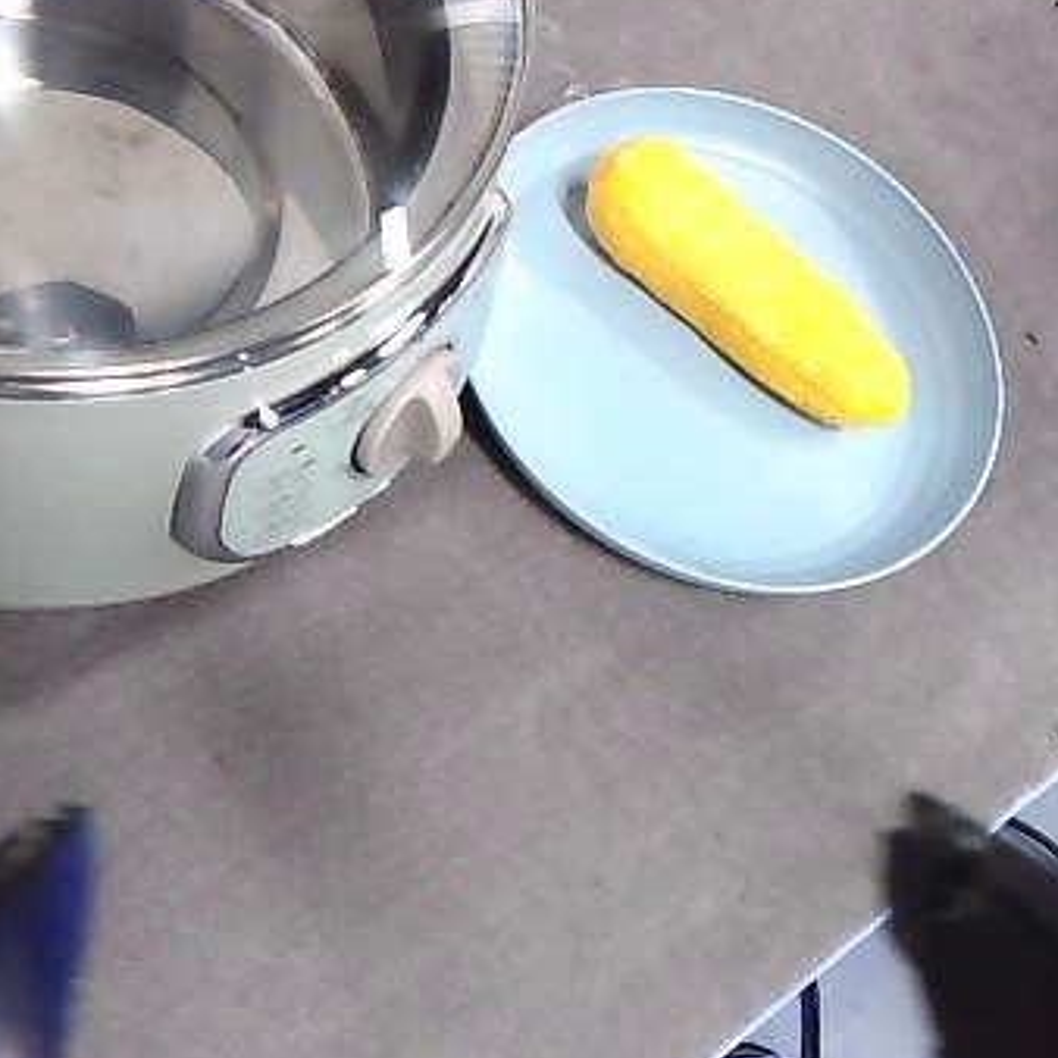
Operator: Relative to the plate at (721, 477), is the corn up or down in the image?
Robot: Up
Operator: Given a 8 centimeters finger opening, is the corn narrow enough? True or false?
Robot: True
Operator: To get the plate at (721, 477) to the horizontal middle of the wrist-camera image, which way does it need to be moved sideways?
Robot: Left
